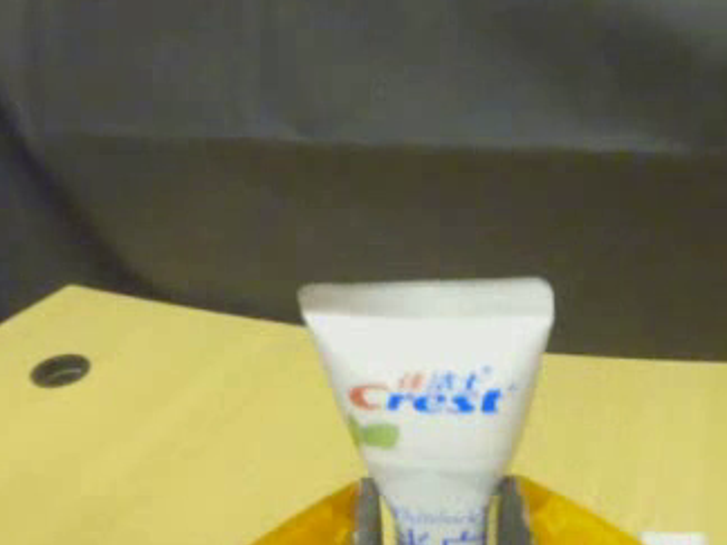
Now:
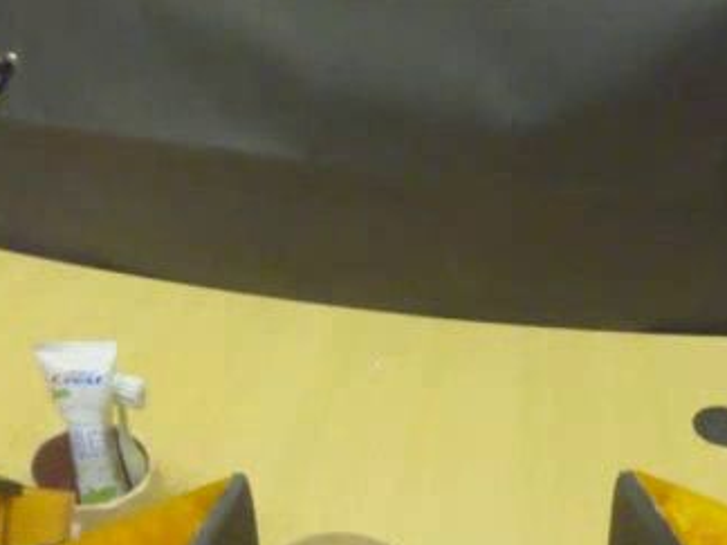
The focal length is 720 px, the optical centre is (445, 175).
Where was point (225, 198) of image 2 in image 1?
[582, 224]
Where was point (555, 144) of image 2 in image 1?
out of view
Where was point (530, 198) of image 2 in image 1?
out of view
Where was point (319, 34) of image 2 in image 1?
out of view
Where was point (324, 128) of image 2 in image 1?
out of view
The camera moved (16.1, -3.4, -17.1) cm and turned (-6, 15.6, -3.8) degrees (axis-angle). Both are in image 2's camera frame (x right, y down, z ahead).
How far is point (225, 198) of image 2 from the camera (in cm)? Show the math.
Match in image 1: (582, 224)
Lens distortion: too large to triangulate
Estimated depth ≈ 62.8 cm
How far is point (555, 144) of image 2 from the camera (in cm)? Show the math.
Match in image 1: out of view, so can't triangulate
Estimated depth ≈ 56.6 cm
